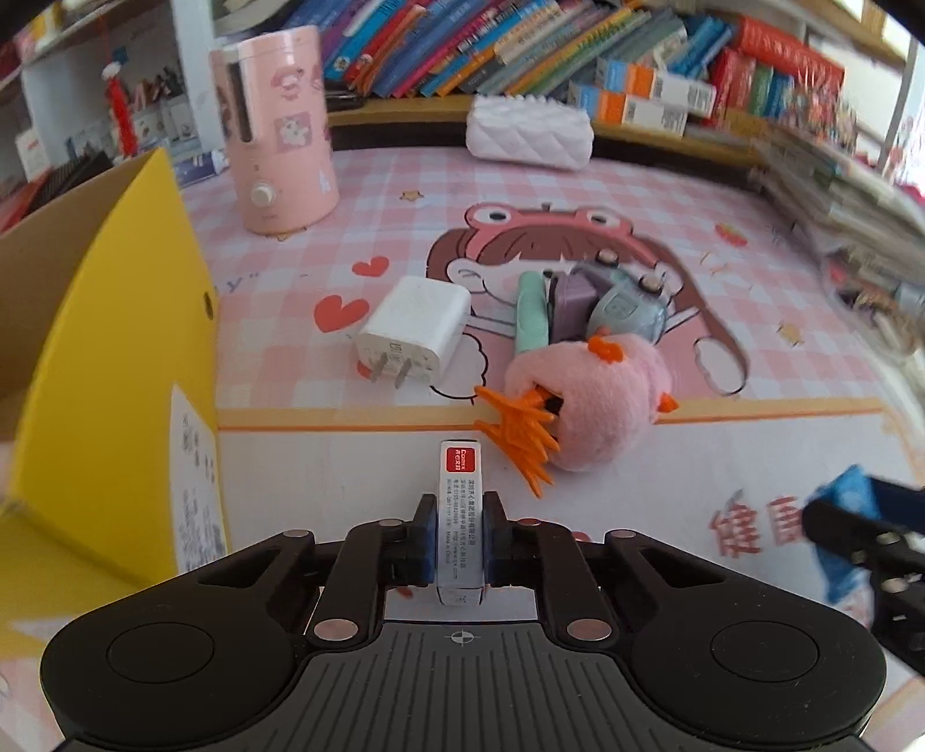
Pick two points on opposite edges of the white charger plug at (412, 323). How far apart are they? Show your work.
Actual size ≈ 5.6 cm
Opposite edges: (391, 375), (432, 279)
Size in the image = √((432 - 391)² + (375 - 279)²) = 104 px
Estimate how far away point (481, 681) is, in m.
0.05
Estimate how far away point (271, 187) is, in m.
0.27
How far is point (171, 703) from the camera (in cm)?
3.7
